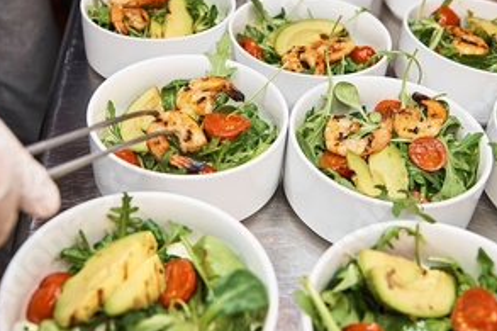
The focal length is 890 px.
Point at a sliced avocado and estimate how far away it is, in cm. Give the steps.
Location: (102, 277)
Edges: (55, 321), (150, 231)
Size in the image = sqrt((150 - 55)^2 + (321 - 231)^2) = 131 px
Physical size ≈ 7.6 cm
Distance from the camera = focal length * physical size / size in the image = 890 * 7.6 / 131 = 51.6 cm
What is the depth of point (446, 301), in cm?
53.6
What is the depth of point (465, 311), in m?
0.524
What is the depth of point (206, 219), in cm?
57.5
